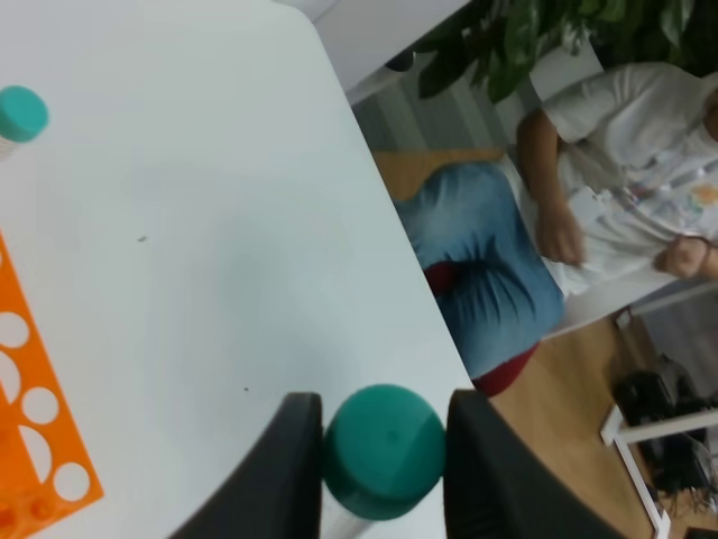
Operator: What's the camera's distance to the surface at (462,447)? [m] Just the number.
Robot: 0.10
Operator: Tell me the distance from the viewpoint to the surface at (691,403). [m] Just the number.
Robot: 2.85
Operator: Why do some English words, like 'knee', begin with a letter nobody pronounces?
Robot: The letter used to be spoken, and the spelling stayed the same after the pronunciation changed.
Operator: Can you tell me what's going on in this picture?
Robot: A gripper's dark fingers are around a teal-capped tube above a white table with an orange holder on it, while a person in jeans and a white T-shirt sits nearby.
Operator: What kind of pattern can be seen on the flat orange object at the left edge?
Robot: Rows of round holes
Operator: From the camera's viewpoint, is the surface at (681,375) closer in than the seated person located at (583,215)?
Robot: no
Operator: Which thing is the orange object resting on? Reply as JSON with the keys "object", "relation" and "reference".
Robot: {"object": "orange object", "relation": "on", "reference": "white table"}
Operator: What is the distance between the camera and the surface at (129,76)? [m] Just the number.
Robot: 0.46
